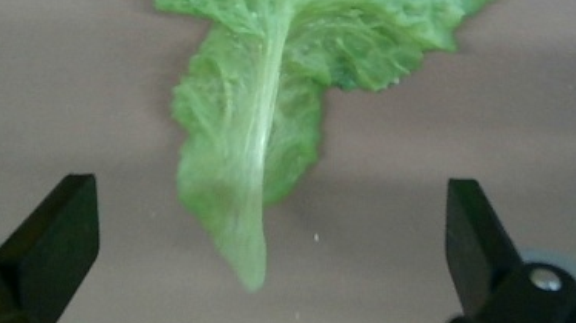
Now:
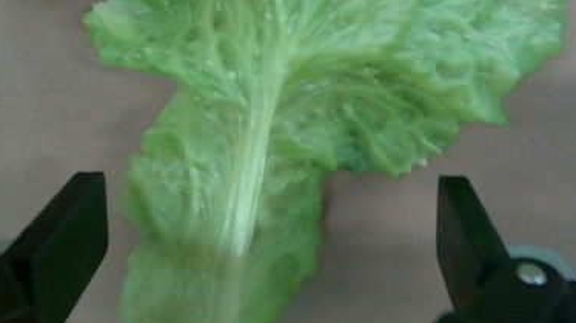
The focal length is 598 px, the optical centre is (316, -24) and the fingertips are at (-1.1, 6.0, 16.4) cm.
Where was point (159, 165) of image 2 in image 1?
[201, 82]
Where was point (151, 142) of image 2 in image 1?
[195, 65]
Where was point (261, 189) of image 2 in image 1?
[276, 98]
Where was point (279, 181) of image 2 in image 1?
[289, 92]
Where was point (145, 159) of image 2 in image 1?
[191, 78]
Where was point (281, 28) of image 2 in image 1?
out of view
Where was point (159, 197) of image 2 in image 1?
[202, 104]
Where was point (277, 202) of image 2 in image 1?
[288, 108]
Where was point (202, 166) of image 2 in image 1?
[233, 81]
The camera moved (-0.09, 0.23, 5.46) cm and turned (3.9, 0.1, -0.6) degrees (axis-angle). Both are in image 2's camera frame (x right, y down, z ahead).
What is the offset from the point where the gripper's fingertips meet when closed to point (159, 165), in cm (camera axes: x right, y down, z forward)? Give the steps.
In image 1: (201, 82)
Lens distortion: small
Corrected for the turn = (201, 82) rotated by (-3.9, -0.1, 0.6) degrees = (197, 123)
Parallax in y = 123 - 165 = -42 px
Pixels from centre = 123 - (-24) = 147 px
Depth = (focal length * move down - pixels from centre * move ahead) / parallax = (598 * 0.23 - 147 * 5.46) / (-42) = (137.54 - 802.62) / (-42) = -665.08 / (-42) = 15.8 cm
Right of the camera = (x - centre x) * depth / focal length = (159 - 316) * 15.8 / 598 = -4.1 cm
Down from the camera = (y - centre y) * depth / focal length = (165 - (-24)) * 15.8 / 598 = 5.0 cm
From the fingertips = (right, down, depth) - fingertips = (-4.1, 5.0, 15.8) - (-1.1, 6.0, 16.4) = (-3.0, -1.0, -0.6) cm
Would closing now pinch that exact spot? maybe
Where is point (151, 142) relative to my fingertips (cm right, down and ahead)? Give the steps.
In image 1: (195, 65)
Lens distortion: small
Corrected for the turn = (195, 65) rotated by (-3.9, -0.1, 0.6) degrees = (191, 106)
Parallax in x = 191 - 151 = 40 px
Pixels from centre = 191 - 316 = -125 px
Depth = (focal length * move right - pixels from centre * move ahead) / parallax = (598 * (-0.09) - (-125) * 5.46) / 40 = (-53.82 - (-682.5)) / 40 = 628.68 / 40 = 15.7 cm
Right of the camera = (x - centre x) * depth / focal length = (151 - 316) * 15.7 / 598 = -4.3 cm
Down from the camera = (y - centre y) * depth / focal length = (142 - (-24)) * 15.7 / 598 = 4.4 cm
From the fingertips = (right, down, depth) - fingertips = (-4.3, 4.4, 15.7) - (-1.1, 6.0, 16.4) = (-3.2, -1.6, -0.7) cm
Would closing now pinch that exact spot? maybe
